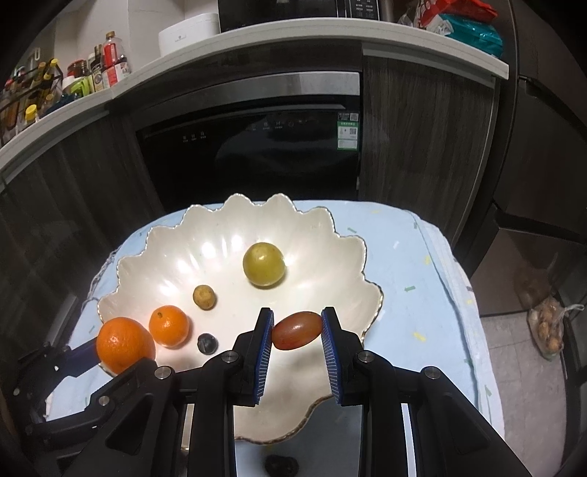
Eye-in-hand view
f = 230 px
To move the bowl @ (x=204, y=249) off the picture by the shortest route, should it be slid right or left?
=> Left.
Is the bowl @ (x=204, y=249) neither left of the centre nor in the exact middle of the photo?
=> No.
